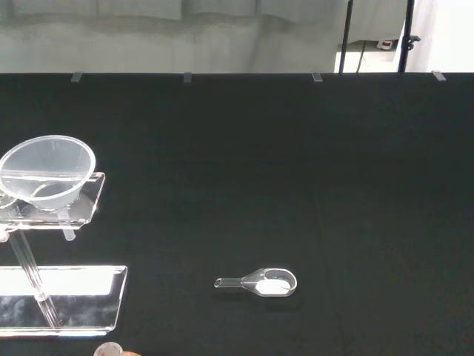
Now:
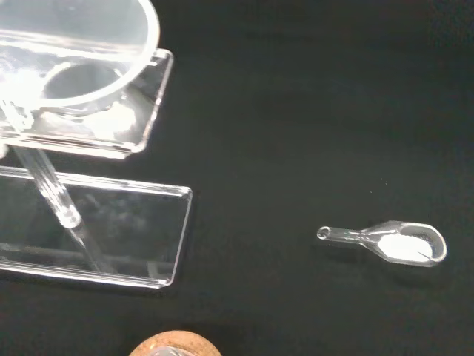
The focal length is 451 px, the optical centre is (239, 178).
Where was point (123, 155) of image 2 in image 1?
[78, 227]
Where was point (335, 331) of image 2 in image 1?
[227, 344]
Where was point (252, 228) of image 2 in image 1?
[170, 287]
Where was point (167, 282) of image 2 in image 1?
[111, 328]
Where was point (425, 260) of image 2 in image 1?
[285, 292]
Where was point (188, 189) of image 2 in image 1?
[125, 267]
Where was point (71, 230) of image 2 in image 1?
[42, 303]
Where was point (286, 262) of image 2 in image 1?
[194, 306]
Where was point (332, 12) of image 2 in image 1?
[223, 143]
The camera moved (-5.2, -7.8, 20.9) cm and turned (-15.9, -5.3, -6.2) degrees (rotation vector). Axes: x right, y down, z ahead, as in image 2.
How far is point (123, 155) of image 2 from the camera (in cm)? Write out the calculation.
In image 1: (78, 227)
Lens distortion: small
Corrected for the turn = (78, 227) rotated by (15.9, 5.3, 6.2) degrees = (124, 86)
Disparity in y = 86 - 155 = -69 px
Pixels from centre = 86 - 178 = -92 px
Depth = (focal length * move down - pixels from centre * move ahead) / disparity = (451 * (-7.8) - (-92) * 20.9) / (-69) = (-3517.8 - (-1922.8)) / (-69) = -1595 / (-69) = 23.1 cm
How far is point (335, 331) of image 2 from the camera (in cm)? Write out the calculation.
In image 1: (227, 344)
Lens distortion: small
Corrected for the turn = (227, 344) rotated by (15.9, 5.3, 6.2) degrees = (258, 212)
Disparity in y = 212 - 331 = -119 px
Pixels from centre = 212 - 178 = 34 px
Depth = (focal length * move down - pixels from centre * move ahead) / disparity = (451 * (-7.8) - 34 * 20.9) / (-119) = (-3517.8 - 710.6) / (-119) = -4228.4 / (-119) = 35.5 cm
